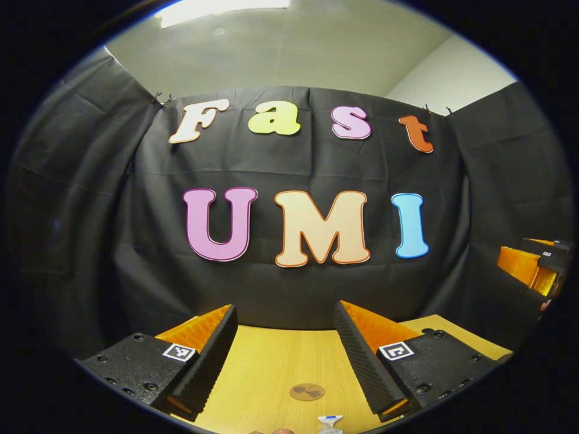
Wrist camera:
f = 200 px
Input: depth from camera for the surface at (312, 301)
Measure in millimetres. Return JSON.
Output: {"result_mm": 644}
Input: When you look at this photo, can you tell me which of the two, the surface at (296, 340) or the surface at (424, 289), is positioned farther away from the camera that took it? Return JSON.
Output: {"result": "surface at (424, 289)"}
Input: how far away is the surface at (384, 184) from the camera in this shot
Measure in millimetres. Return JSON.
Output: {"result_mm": 700}
